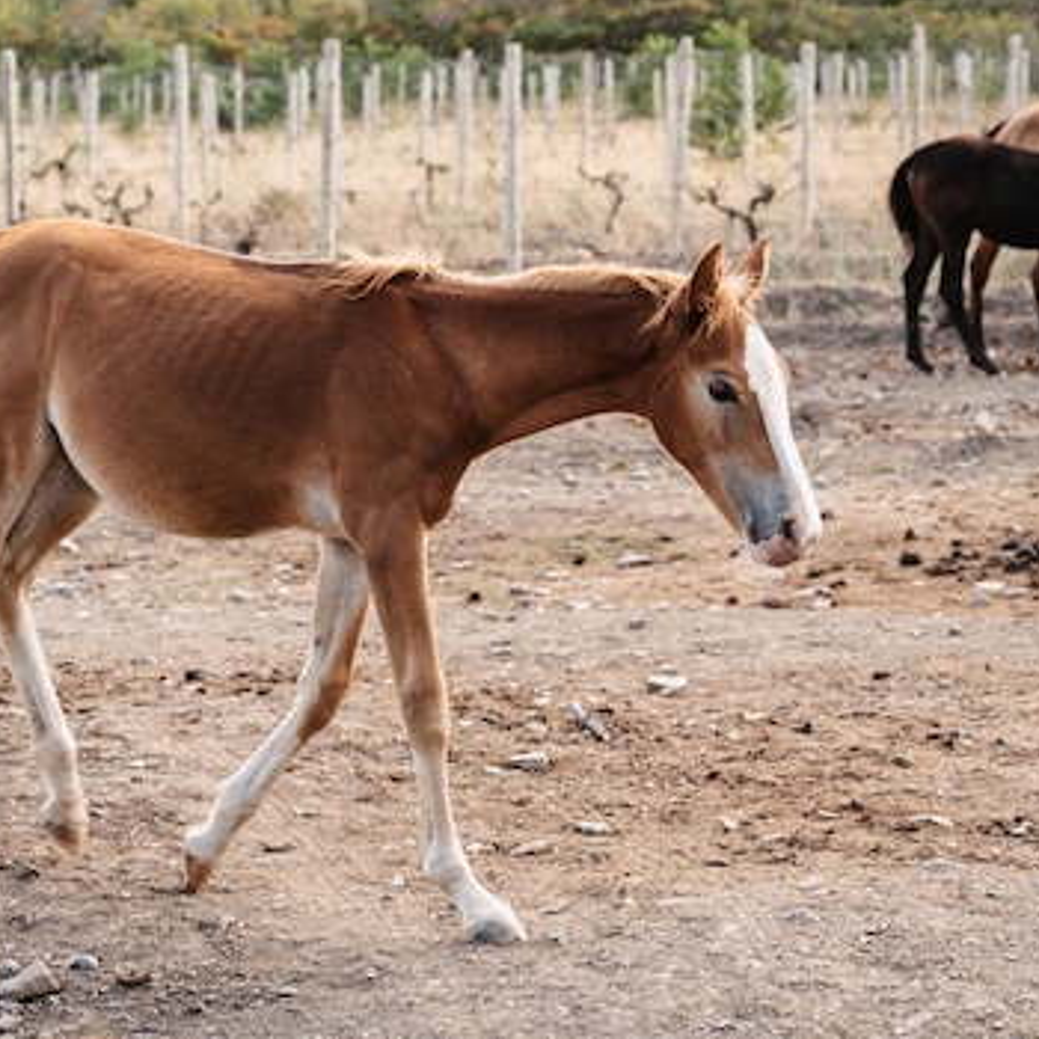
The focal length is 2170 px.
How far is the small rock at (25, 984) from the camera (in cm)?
476.2
